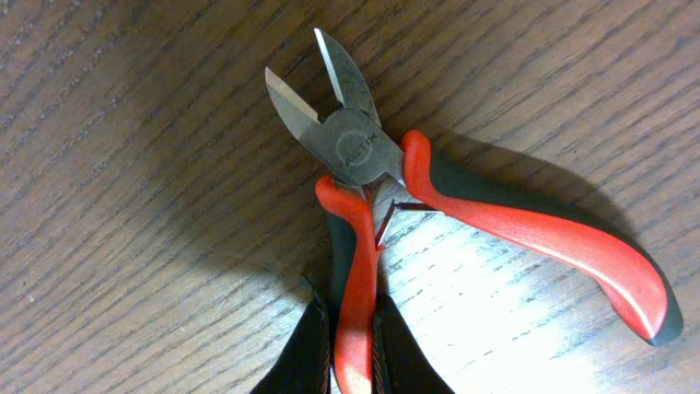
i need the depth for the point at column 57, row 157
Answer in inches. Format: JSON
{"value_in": 3.2}
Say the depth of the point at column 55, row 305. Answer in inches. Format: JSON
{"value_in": 3.8}
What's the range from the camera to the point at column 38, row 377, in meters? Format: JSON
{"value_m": 0.109}
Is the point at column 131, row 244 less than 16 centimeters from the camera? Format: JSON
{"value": true}
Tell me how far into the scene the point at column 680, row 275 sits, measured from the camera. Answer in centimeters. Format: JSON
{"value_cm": 9.2}
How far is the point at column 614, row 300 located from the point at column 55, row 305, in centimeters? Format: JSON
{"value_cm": 14.8}
